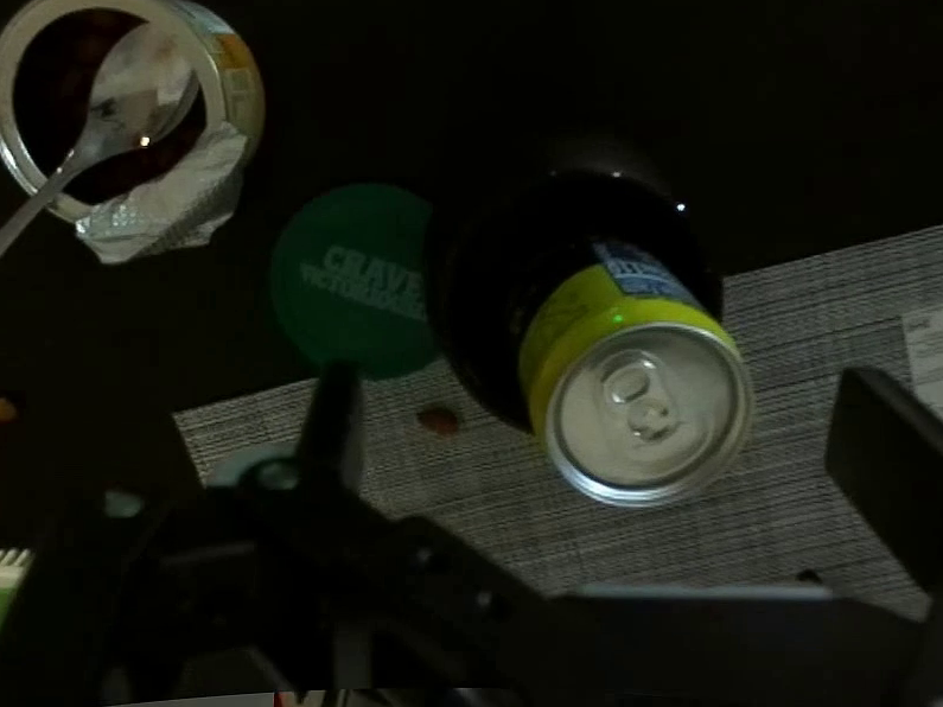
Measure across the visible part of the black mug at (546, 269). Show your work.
Real span ~ 8.6 cm
Edge pixels: (435, 334), (676, 196)
Span in pixels = sqrt((676 - 435)**2 + (334 - 196)**2) = 278 px
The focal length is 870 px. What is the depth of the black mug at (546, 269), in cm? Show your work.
Depth = focal length * real span / span in pixels = 870 * 8.6 / 278 = 26.9 cm
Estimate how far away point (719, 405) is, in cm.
23.1
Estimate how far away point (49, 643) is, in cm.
8.5
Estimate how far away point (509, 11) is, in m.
0.354
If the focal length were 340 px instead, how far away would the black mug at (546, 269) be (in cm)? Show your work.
Depth = focal length * real span / span in pixels = 340 * 8.6 / 278 = 10.5 cm
